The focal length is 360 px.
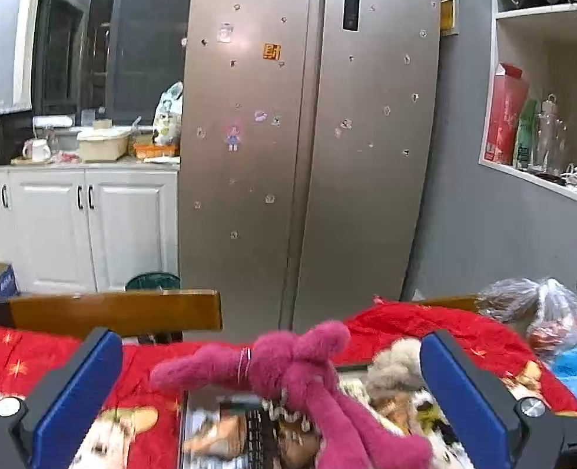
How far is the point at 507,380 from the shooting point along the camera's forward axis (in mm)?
427

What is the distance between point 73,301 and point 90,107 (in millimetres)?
1648

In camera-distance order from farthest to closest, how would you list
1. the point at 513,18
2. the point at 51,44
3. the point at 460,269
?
the point at 51,44 → the point at 460,269 → the point at 513,18

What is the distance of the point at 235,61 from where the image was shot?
1.038 m

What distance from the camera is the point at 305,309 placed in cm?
140.5

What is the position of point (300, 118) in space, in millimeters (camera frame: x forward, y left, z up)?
(1148, -42, 380)

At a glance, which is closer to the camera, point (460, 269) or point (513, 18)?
point (513, 18)

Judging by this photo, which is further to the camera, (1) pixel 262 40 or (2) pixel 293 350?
(1) pixel 262 40

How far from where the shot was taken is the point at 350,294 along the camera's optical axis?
141.8 cm

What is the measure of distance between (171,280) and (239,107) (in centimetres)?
88.3

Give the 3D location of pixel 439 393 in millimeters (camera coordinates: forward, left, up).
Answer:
(96, -46, -48)

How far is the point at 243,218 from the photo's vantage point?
48.63 inches

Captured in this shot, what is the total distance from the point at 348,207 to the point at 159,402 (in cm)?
102.2

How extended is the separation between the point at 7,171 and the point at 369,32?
5.558 ft

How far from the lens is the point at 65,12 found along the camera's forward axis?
1.520m

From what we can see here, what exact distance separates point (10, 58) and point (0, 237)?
1032 mm

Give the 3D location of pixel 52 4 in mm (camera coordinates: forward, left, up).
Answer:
(1472, 1387, 1358)

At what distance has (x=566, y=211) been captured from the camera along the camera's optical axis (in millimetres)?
732

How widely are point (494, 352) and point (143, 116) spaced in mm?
1873

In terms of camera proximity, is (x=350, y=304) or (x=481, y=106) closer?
(x=481, y=106)

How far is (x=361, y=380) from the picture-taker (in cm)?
42.6

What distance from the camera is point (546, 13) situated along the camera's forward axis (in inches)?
26.57

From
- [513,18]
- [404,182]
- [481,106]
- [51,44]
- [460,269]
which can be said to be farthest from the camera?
[51,44]
